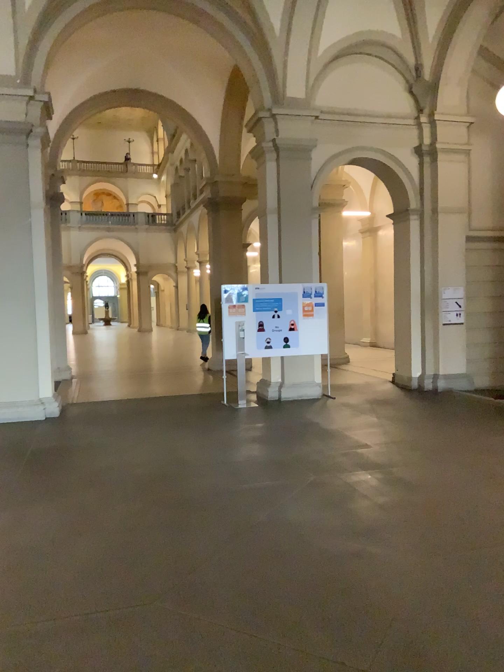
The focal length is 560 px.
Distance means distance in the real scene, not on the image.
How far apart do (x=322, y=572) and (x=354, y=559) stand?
0.26 meters

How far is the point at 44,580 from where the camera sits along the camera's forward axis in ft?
10.6

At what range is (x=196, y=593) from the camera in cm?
303

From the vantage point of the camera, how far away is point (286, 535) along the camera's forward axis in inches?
149

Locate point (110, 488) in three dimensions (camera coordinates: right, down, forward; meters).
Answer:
(-1.21, 1.37, 4.80)

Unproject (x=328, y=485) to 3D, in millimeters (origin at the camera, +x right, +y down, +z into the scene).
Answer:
(657, 1336, 4746)

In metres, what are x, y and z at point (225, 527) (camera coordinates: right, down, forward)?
(-0.18, 1.40, 3.93)

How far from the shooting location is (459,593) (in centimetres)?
297

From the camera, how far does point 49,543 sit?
146 inches

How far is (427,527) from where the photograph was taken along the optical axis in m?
3.82

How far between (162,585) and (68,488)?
200 centimetres

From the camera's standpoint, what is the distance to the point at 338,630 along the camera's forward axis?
266cm

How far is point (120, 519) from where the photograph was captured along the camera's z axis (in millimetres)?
4102

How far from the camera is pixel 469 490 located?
177 inches
